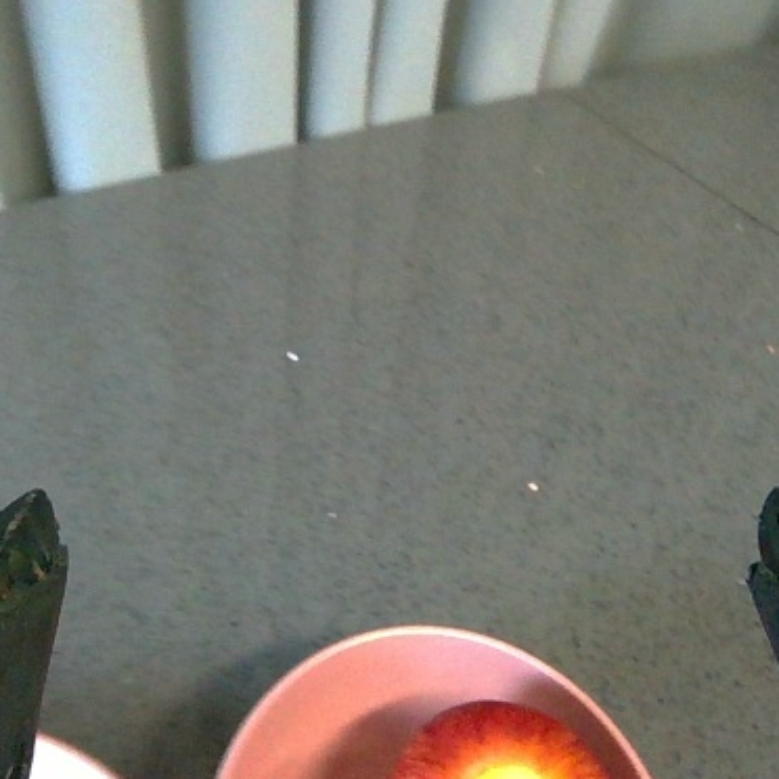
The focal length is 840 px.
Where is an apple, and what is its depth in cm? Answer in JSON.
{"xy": [501, 769], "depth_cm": 23.7}
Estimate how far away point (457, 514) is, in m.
0.383
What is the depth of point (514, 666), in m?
0.271
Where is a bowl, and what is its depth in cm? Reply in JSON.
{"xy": [319, 736], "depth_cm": 26.9}
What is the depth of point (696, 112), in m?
0.718
